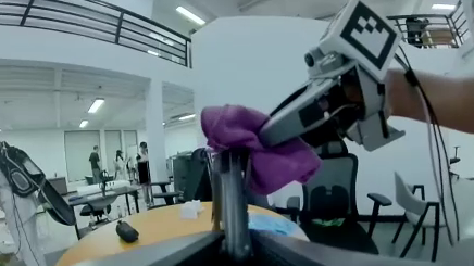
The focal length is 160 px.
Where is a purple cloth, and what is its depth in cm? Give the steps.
Pixel: (228, 125)
Edge pixels: (219, 107), (293, 180)
Apparent span = √((293 - 219)² + (180 - 107)²) = 104 px
Physical span ≈ 11.4 cm
Depth = focal length × physical span / apparent span = 160 × 11.4 / 104 = 17.5 cm
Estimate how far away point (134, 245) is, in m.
0.55
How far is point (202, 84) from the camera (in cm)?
304.5
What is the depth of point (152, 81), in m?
2.46
